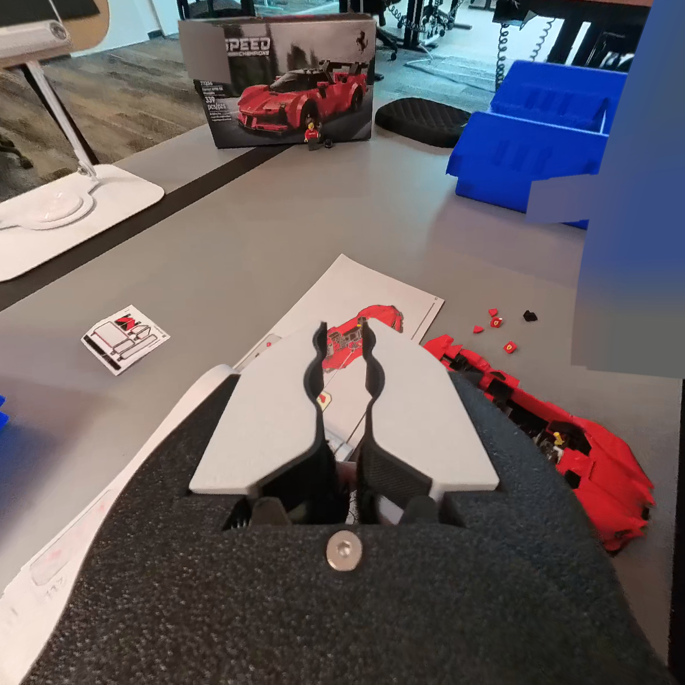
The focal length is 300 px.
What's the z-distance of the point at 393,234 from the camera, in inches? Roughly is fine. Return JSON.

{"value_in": 14}

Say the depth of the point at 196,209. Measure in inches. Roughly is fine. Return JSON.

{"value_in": 16}

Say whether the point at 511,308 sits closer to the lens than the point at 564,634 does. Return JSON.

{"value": false}

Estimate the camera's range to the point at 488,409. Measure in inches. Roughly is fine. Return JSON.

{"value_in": 3}

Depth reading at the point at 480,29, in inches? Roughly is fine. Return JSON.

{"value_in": 147}

